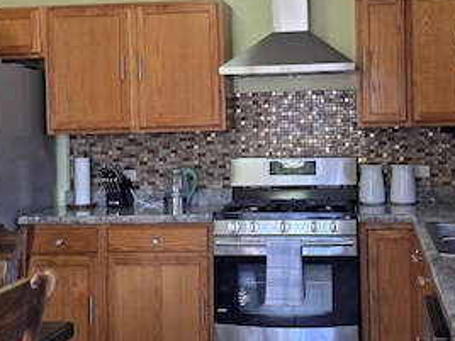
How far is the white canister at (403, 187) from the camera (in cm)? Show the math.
Endpoints: (403, 163), (403, 205)
Physical size: about 25.2 cm
Size in the image = 205 - 163 = 42 px
Focal length: about 670 px
Depth = focal length * physical size / size in the image = 670 * 25.2 / 42 = 402.0 cm
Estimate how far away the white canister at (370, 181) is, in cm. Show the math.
Endpoints: (370, 163), (371, 205)
Physical size: about 25.7 cm
Size in the image = sqrt((371 - 370)^2 + (205 - 163)^2) = 42 px
Depth = focal length * physical size / size in the image = 670 * 25.7 / 42 = 410.0 cm
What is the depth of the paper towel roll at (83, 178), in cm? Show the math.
Endpoints: (81, 156), (82, 207)
Physical size: about 31.7 cm
Size in the image = sqrt((82 - 81)^2 + (207 - 156)^2) = 51 px
Depth = focal length * physical size / size in the image = 670 * 31.7 / 51 = 416.5 cm
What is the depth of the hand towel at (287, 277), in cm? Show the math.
Endpoints: (285, 238), (284, 307)
Physical size: about 37.1 cm
Size in the image = sqrt((285 - 284)^2 + (307 - 238)^2) = 69 px
Depth = focal length * physical size / size in the image = 670 * 37.1 / 69 = 360.2 cm
